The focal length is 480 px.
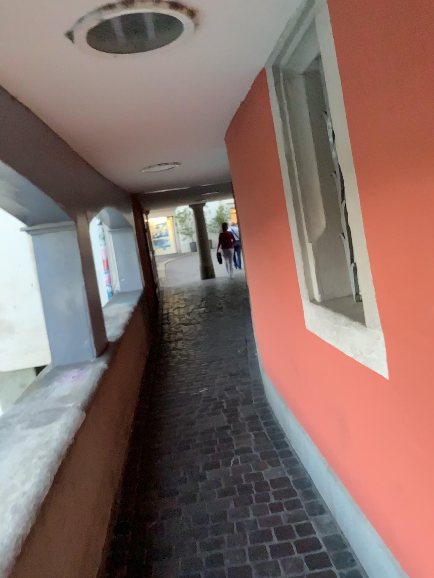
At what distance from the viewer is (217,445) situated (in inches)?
116

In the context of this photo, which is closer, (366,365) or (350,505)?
(366,365)

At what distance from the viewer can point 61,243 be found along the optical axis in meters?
3.00

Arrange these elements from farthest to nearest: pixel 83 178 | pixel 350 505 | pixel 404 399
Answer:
pixel 83 178 → pixel 350 505 → pixel 404 399

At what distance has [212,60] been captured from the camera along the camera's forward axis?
73.1 inches

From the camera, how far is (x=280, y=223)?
2.58 metres

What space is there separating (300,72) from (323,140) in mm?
276

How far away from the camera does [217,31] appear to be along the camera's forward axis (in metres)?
1.59

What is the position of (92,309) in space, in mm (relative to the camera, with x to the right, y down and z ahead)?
(-786, 170, 3088)

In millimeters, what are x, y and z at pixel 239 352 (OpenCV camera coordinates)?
(242, 713, 4961)

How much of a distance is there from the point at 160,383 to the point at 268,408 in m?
1.34

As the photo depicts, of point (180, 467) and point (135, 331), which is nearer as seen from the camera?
point (180, 467)

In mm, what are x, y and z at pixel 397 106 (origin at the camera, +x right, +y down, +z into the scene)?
(379, -369, 1010)

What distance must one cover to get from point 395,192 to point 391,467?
32.2 inches

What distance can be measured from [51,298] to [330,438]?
1.88m

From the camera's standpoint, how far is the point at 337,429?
1.94 m

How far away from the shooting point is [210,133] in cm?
319

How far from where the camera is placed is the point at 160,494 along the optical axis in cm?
246

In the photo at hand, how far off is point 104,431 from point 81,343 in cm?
79

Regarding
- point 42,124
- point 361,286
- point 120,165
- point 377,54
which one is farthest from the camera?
point 120,165

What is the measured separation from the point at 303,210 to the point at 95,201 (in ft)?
7.01

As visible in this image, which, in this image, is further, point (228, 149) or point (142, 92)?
point (228, 149)

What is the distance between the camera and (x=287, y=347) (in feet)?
8.52
